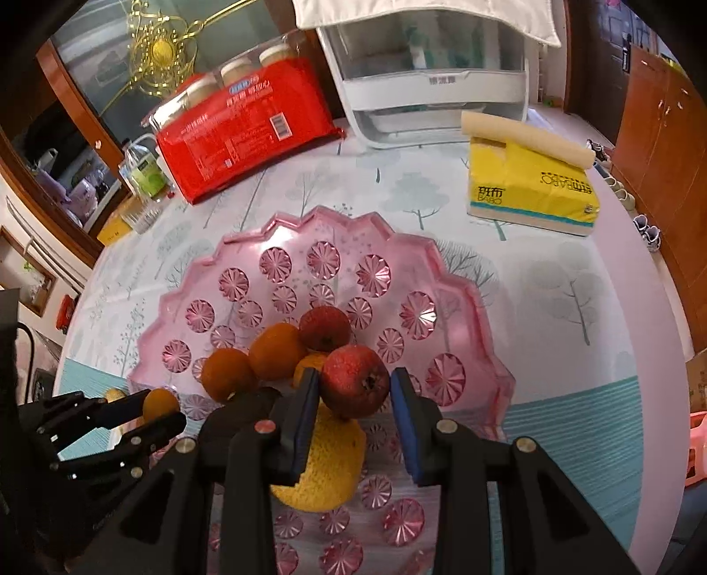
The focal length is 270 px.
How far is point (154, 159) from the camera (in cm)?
44.8
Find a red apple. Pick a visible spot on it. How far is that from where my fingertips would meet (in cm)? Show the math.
Where the fingertips would meet: pixel (356, 378), depth ≈ 12.9 cm
Red apple: pixel (354, 380), depth ≈ 11.0 cm
Forward = object depth - fingertip depth = 11.0 - 12.9 = -1.9 cm
Right of the fingertips ≈ -0.1 cm
Down from the fingertips ≈ -0.5 cm
Distance = √(forward² + right² + down²) = √((-1.9)² + (-0.1)² + (-0.5)²) = 2.0 cm
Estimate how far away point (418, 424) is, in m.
0.080
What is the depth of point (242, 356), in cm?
18.9
